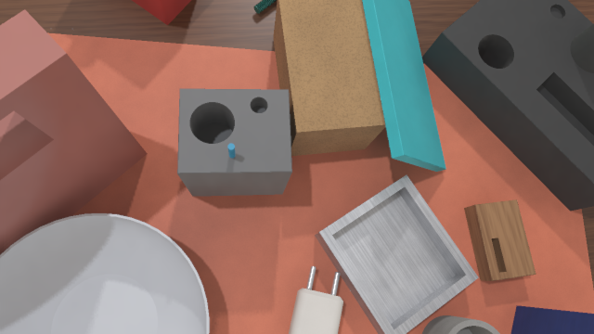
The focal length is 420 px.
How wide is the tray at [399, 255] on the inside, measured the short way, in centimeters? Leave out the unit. 7.1
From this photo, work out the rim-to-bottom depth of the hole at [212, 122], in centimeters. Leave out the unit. 4.1
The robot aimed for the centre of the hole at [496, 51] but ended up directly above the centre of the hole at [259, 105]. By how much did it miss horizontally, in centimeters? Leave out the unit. 20.7
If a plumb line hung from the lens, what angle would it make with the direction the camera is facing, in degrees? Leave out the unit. 16
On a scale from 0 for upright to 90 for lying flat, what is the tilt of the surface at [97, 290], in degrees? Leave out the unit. 90
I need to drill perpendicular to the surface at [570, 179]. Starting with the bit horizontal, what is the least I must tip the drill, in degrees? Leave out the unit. 0
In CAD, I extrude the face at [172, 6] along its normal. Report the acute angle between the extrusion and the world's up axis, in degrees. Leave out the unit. 90
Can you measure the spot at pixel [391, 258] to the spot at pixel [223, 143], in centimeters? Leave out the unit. 16.3
